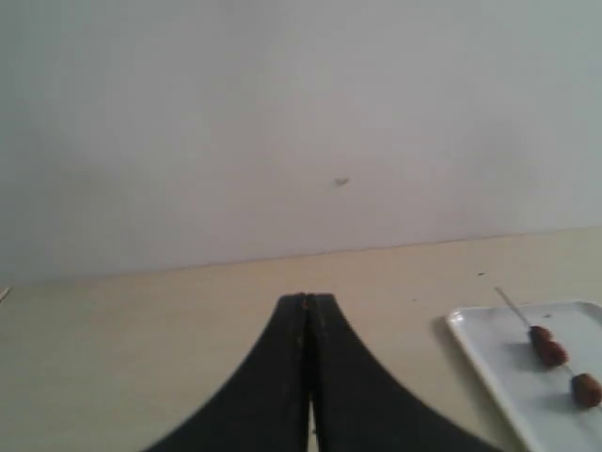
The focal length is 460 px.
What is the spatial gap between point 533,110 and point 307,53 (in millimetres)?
353

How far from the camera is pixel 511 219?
2.521ft

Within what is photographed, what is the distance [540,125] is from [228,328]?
54.6 centimetres

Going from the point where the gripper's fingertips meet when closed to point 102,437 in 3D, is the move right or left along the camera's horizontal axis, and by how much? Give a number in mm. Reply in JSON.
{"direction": "left", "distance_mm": 178}

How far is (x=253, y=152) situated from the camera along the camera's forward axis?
2.177 feet

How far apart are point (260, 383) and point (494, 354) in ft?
1.611

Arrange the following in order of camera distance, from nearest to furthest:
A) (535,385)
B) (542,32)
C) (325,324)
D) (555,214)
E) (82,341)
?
1. (325,324)
2. (535,385)
3. (82,341)
4. (542,32)
5. (555,214)

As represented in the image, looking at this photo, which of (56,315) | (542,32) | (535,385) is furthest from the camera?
(542,32)

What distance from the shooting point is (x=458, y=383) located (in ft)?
1.514

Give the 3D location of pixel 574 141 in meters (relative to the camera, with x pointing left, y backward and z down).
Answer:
(-0.426, -0.727, -0.098)

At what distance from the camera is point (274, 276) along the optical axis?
0.678 meters

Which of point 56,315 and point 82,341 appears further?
point 56,315

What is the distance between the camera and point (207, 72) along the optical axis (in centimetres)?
61.3

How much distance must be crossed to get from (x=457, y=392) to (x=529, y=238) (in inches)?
15.75

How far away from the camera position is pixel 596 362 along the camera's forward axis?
48.2 cm

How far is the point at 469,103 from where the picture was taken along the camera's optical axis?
68.0cm

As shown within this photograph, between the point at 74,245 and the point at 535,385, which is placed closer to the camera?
the point at 535,385

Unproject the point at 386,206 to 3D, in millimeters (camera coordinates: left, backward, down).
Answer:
(-136, -727, 3)

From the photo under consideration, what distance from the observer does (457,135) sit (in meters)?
0.697

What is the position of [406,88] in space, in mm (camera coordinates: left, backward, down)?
(-152, -659, -164)

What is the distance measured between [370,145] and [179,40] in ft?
0.981

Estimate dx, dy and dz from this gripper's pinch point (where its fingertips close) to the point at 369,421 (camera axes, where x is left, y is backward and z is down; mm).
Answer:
(-8, 55, -2)

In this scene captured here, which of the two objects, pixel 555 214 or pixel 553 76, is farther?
pixel 555 214

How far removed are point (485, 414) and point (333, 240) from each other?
36.1cm

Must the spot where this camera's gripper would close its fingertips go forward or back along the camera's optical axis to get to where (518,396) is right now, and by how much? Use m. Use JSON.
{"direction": "forward", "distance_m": 0.321}

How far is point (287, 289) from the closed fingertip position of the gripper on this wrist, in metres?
0.530

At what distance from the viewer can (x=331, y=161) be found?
2.251ft
